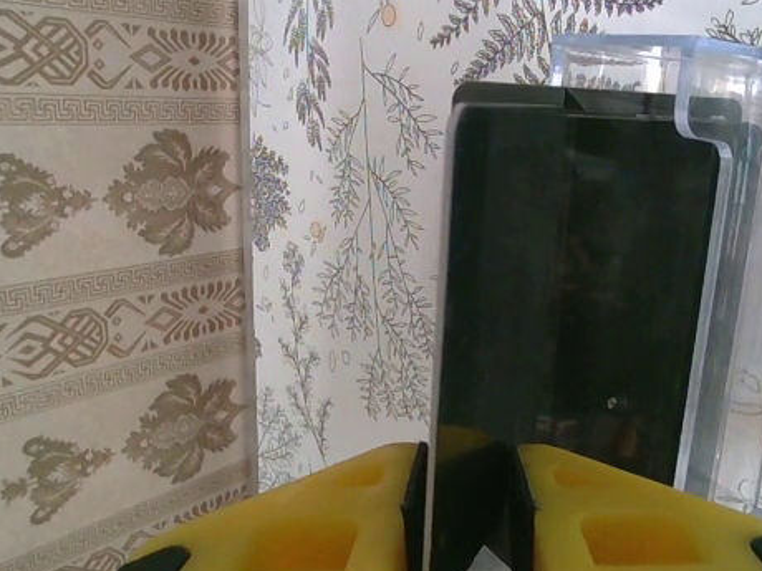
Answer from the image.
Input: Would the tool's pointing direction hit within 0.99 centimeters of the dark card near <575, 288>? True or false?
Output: False.
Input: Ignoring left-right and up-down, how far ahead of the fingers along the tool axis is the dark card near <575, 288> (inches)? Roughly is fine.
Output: 1
